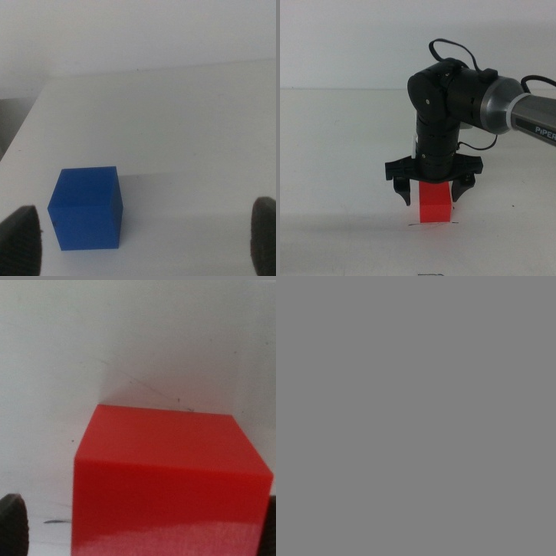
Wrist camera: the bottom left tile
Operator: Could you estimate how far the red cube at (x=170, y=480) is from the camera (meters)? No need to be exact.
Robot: 0.10
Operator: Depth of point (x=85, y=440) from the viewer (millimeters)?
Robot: 113
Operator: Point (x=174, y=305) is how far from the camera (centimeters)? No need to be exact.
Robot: 14
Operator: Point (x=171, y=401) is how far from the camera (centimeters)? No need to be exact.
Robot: 15
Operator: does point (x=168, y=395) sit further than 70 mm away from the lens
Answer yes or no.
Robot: Yes
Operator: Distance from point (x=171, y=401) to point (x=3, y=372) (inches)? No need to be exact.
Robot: 3
